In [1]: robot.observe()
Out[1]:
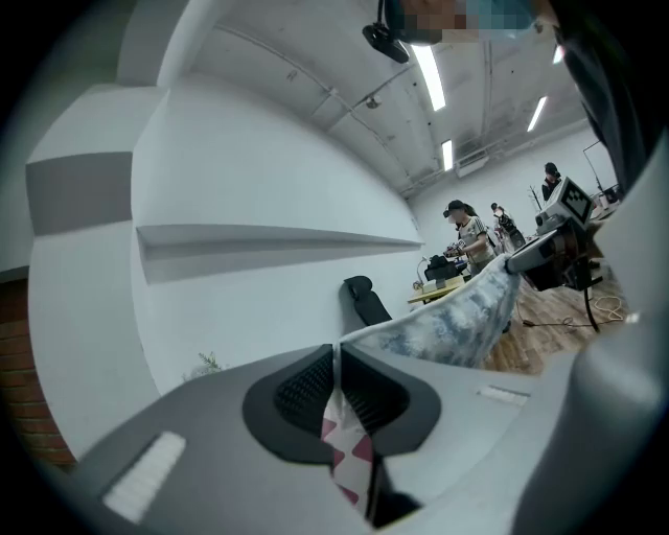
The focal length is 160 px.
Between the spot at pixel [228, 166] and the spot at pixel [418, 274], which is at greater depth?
spot at pixel [418, 274]
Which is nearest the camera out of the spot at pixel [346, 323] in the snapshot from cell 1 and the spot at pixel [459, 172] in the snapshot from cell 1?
spot at pixel [346, 323] in the snapshot from cell 1
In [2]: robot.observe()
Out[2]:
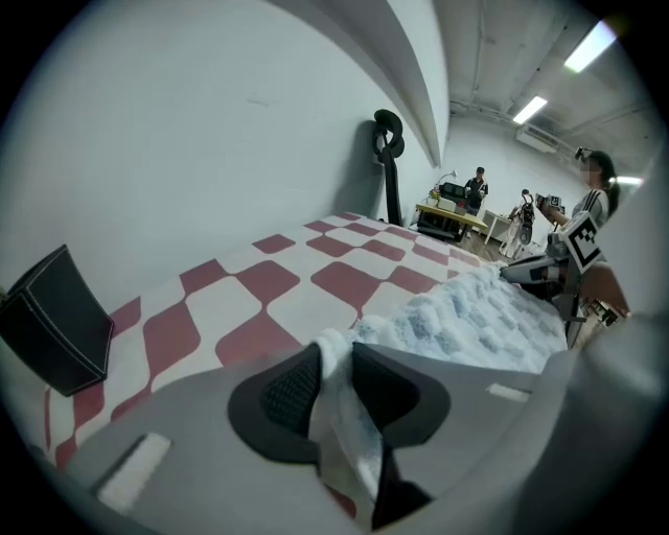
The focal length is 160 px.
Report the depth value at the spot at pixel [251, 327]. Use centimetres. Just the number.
14
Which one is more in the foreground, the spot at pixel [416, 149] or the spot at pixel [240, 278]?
spot at pixel [240, 278]
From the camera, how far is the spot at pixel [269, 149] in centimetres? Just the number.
29
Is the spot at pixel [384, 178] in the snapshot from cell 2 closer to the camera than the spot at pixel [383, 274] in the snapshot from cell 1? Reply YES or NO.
YES
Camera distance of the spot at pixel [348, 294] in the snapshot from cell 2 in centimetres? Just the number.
20
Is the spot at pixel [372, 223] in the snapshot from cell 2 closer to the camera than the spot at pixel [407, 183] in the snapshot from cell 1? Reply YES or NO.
YES
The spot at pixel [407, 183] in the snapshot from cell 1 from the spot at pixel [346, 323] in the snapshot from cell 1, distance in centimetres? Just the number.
431
